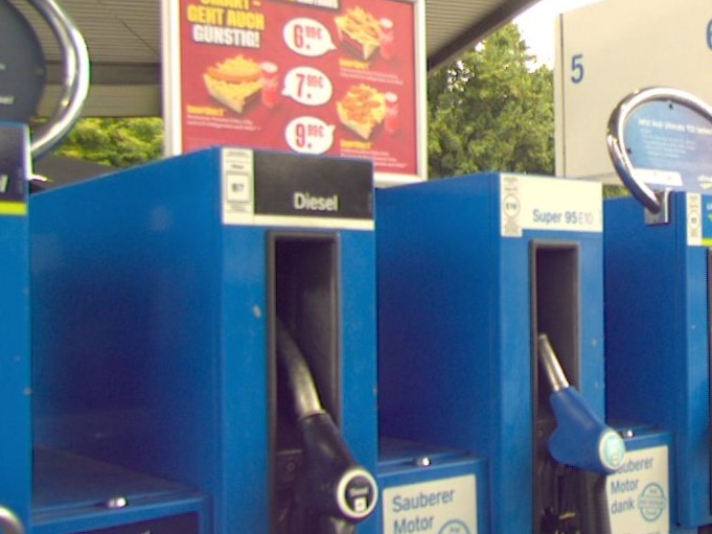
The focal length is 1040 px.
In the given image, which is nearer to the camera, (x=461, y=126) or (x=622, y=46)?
(x=461, y=126)

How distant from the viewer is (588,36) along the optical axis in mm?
2214

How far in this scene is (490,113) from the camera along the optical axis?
63.8 inches

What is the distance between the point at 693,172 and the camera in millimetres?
1761

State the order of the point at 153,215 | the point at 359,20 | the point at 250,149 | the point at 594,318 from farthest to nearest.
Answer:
the point at 153,215, the point at 594,318, the point at 359,20, the point at 250,149

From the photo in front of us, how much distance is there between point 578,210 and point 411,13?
447 millimetres

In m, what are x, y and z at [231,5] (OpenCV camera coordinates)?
(-0.17, -0.36, 1.56)

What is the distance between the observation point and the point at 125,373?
8.19 feet

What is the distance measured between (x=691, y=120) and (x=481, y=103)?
1.31 ft

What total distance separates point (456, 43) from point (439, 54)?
65 millimetres

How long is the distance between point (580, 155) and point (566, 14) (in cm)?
83

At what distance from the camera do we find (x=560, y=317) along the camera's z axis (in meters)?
1.82

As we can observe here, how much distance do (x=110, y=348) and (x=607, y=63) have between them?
1.27 m

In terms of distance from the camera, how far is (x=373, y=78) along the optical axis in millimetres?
1578

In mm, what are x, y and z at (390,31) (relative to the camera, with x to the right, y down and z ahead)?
(56, -337, 1562)

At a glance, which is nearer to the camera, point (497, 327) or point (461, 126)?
point (461, 126)

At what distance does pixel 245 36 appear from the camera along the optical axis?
1.57m

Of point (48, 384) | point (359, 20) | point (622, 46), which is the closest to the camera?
point (359, 20)

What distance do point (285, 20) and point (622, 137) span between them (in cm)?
75

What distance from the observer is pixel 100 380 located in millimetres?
2450

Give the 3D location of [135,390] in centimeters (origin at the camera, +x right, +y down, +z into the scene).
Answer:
(-50, 27, 249)

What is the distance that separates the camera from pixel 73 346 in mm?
2282
